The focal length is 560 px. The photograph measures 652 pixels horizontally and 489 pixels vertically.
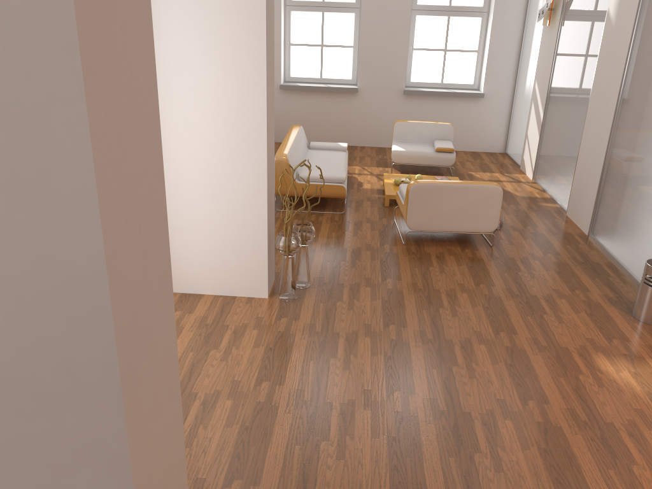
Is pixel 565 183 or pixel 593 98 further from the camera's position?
pixel 565 183

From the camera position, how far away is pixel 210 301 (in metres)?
4.41

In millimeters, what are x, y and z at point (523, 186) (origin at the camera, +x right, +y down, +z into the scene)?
(2741, -810, 7855)

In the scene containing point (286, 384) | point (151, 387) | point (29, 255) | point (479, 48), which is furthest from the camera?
point (479, 48)

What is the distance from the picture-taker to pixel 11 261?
1570mm

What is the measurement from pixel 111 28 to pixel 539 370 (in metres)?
3.25

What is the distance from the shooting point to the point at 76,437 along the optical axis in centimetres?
179

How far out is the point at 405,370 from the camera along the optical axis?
363 centimetres

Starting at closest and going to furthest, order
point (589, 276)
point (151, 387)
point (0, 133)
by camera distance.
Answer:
point (0, 133) → point (151, 387) → point (589, 276)

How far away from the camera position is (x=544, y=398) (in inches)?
134

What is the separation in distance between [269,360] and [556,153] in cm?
526

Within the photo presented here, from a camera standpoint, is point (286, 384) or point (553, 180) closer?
point (286, 384)

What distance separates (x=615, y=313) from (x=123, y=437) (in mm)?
3953

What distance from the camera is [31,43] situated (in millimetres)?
1346

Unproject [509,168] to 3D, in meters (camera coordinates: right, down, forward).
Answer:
(2.85, -1.18, 8.79)

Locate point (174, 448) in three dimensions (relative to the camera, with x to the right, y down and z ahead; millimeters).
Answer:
(-608, 820, 2269)

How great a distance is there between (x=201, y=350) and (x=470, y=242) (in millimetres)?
3141

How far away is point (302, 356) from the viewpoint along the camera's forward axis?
3.74 m

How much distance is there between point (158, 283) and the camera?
1970mm

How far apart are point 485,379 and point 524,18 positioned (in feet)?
24.2

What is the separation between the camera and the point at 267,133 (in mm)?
4046

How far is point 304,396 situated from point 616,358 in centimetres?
216

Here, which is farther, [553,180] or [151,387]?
[553,180]
